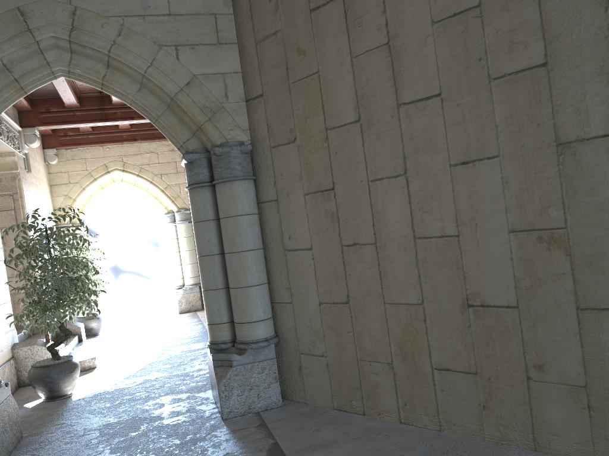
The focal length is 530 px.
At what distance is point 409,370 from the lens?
285cm

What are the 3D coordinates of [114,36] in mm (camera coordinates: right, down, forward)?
(-1155, -1315, 3203)

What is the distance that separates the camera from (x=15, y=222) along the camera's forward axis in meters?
6.44

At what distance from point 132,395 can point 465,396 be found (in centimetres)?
275

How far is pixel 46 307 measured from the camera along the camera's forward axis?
432 centimetres

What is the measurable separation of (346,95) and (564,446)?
204 cm

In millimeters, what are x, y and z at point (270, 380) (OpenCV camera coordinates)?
(-220, 839, 3452)

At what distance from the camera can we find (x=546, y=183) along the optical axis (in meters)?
2.22

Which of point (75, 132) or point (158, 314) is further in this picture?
point (158, 314)

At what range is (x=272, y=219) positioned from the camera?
11.4ft

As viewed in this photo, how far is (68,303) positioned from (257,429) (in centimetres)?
234

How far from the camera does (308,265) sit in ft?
10.8

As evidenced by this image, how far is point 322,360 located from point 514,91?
1.90 meters

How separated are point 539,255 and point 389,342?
97 cm

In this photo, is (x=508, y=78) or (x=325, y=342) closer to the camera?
(x=508, y=78)

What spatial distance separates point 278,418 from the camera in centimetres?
327

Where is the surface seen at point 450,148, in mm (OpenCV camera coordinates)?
(697, -499, 2514)

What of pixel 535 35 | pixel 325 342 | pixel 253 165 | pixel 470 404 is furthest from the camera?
pixel 253 165

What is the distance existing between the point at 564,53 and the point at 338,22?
1.25 m

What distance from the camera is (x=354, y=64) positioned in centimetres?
285

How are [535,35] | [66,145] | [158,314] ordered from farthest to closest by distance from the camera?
[158,314] → [66,145] → [535,35]

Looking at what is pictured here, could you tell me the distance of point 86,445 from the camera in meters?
3.25

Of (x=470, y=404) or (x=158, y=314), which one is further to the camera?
(x=158, y=314)
